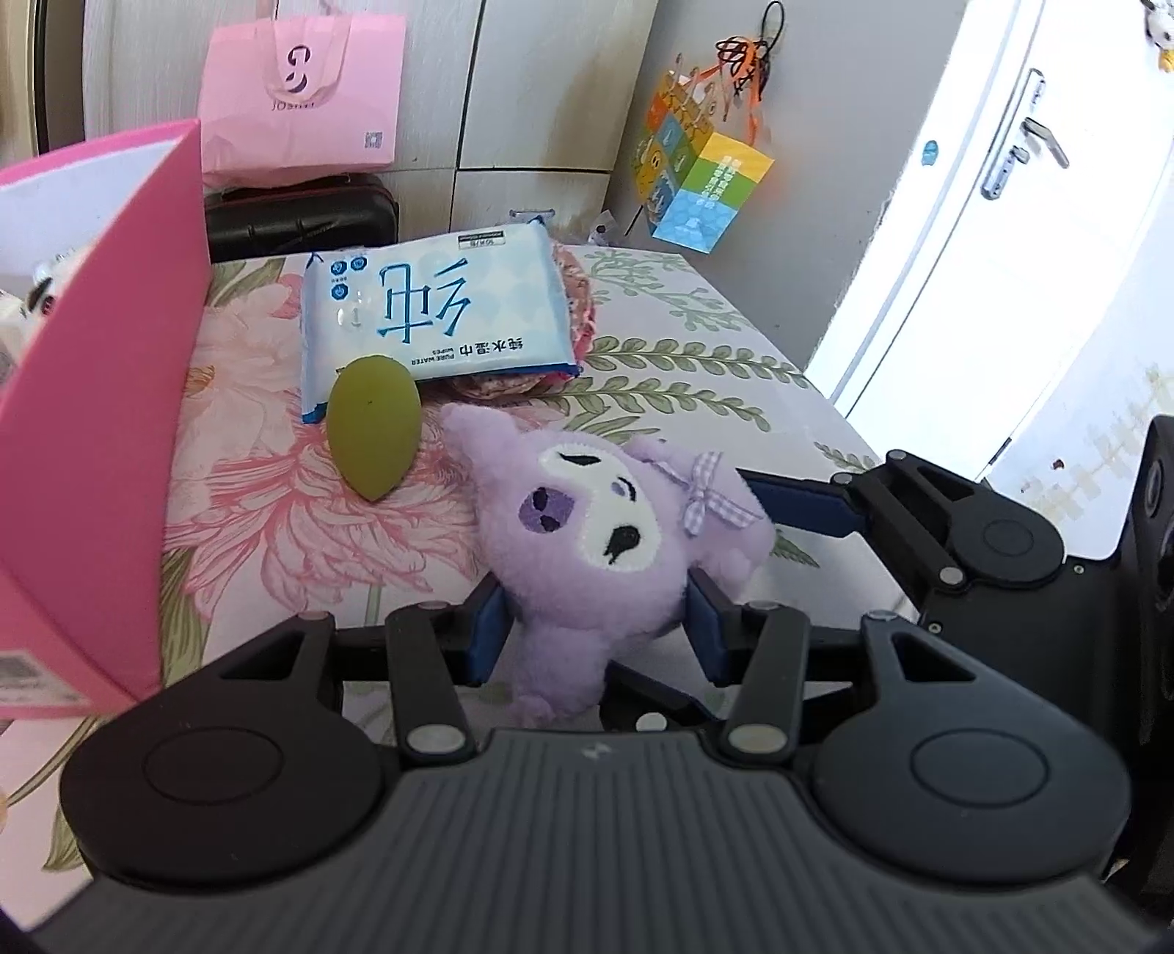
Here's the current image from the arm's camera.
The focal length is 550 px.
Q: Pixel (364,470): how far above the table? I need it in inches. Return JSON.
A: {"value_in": 0.7}
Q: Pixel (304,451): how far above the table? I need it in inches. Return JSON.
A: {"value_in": 0.0}
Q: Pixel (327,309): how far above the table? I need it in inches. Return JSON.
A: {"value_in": 1.6}
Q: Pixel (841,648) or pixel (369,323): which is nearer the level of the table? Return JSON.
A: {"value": "pixel (369,323)"}
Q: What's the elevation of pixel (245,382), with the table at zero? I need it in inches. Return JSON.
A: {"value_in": 0.0}
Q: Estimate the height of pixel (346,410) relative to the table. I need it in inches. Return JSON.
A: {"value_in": 1.2}
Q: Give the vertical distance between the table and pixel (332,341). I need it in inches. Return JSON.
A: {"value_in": 1.3}
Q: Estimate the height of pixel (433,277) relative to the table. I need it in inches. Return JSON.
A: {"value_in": 2.1}
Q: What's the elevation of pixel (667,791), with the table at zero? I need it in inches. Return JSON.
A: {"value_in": 4.5}
